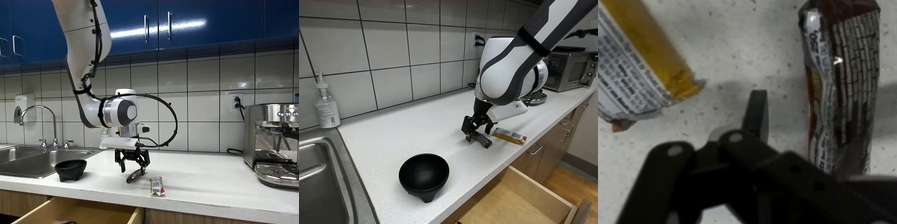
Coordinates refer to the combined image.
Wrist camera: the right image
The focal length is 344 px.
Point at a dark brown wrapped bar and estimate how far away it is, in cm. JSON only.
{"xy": [843, 76], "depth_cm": 14.2}
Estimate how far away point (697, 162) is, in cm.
10.7
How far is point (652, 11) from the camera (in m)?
0.16
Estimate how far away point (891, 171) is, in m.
0.21
